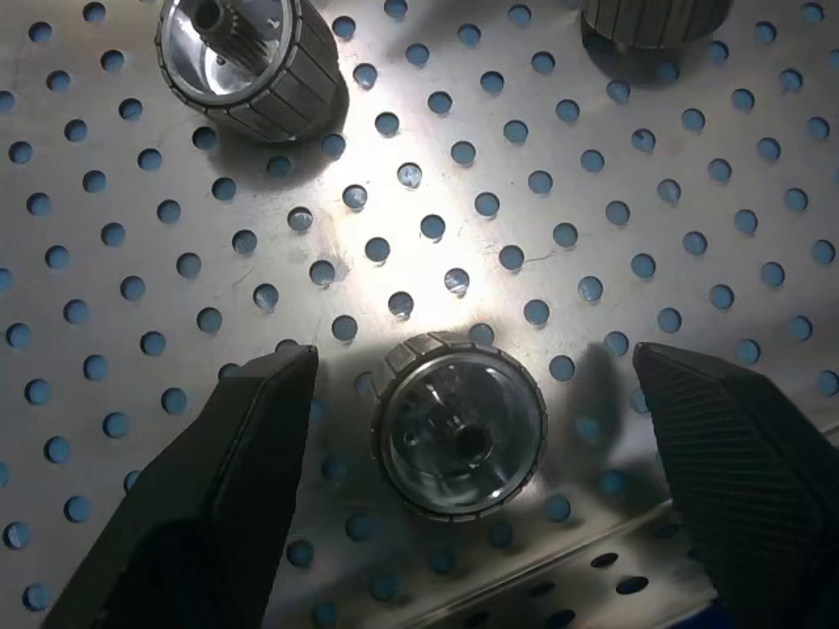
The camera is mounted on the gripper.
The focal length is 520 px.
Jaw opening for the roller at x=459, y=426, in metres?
~0.031 m
